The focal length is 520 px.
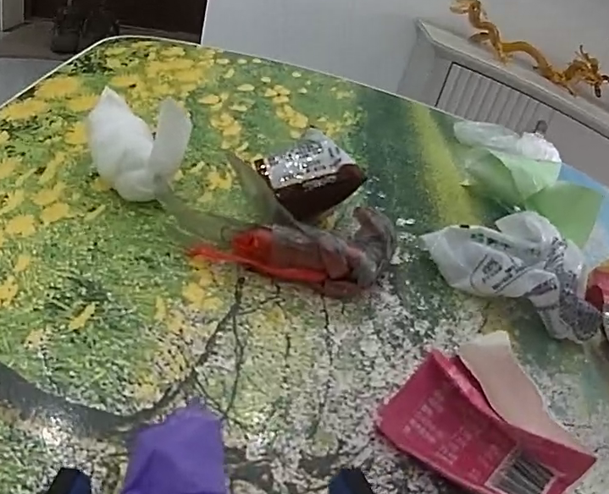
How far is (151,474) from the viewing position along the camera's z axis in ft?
0.345

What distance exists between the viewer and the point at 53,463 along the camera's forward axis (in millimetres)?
126

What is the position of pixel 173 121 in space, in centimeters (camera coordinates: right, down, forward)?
(-5.4, -5.5, 21.4)

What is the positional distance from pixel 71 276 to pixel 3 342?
0.041 metres

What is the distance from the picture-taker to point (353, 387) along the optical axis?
0.180 meters

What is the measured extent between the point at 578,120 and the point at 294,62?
0.817m

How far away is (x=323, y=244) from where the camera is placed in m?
0.200

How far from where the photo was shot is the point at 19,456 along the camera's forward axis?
4.87 inches

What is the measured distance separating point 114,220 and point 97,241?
0.017 m

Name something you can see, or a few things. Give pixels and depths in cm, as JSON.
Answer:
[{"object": "folded pink paper package", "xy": [482, 441], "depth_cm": 15.5}, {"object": "white printed plastic bag", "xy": [507, 267], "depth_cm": 21.5}, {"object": "brown wrapper", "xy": [312, 178], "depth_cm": 22.4}, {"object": "white tissue wad", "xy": [133, 153], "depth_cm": 22.0}]

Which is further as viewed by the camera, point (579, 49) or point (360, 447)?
point (579, 49)

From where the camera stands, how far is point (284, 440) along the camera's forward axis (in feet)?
0.509

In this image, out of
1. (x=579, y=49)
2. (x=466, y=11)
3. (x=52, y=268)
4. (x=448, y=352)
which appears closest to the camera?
(x=52, y=268)

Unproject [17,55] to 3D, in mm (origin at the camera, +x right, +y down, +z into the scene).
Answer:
(-989, -748, 1598)

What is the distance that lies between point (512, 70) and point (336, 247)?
1.180 meters

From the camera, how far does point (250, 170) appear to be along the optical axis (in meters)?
0.236

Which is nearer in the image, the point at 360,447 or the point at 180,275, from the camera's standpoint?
the point at 360,447

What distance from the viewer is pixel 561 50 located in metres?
1.332
